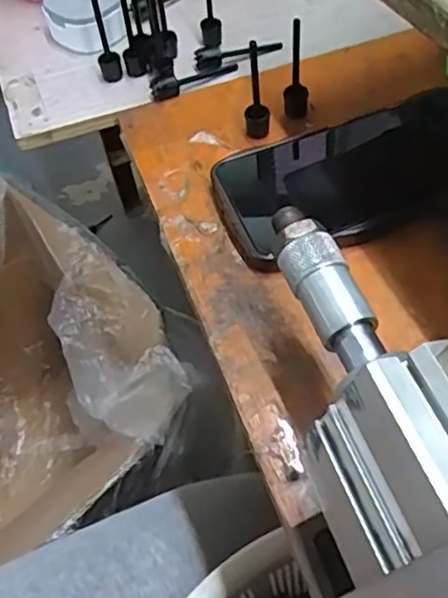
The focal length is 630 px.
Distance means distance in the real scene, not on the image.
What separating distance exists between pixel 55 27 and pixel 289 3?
0.573 ft

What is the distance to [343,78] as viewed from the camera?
398mm

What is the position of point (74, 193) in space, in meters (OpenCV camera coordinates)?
(-0.316, -0.224, 1.327)

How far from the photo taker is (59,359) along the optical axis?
96.0 centimetres

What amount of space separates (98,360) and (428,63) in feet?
1.391

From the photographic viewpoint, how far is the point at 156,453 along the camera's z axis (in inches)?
22.46

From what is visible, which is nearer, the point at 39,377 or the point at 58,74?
the point at 58,74

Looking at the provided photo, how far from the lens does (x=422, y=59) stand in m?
0.405

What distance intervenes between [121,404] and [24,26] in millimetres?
349

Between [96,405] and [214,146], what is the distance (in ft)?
1.146

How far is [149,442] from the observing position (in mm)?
569

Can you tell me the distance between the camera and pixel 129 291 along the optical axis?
0.657m

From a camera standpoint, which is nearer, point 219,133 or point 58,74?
point 219,133

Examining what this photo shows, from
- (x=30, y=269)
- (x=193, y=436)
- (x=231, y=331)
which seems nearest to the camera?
(x=231, y=331)

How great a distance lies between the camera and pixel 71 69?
1.404ft

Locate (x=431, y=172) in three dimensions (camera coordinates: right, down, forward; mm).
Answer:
(112, -68, 330)

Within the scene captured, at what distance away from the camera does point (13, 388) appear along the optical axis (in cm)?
95.7

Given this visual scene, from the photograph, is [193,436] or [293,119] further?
[193,436]

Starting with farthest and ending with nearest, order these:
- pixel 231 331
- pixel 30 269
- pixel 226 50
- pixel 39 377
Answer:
pixel 39 377
pixel 30 269
pixel 226 50
pixel 231 331

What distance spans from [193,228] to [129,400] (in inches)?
12.56

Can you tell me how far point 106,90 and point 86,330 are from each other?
32.2cm

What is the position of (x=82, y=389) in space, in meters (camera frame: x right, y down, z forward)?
(-0.145, 0.092, 0.666)

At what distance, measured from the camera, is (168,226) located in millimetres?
342
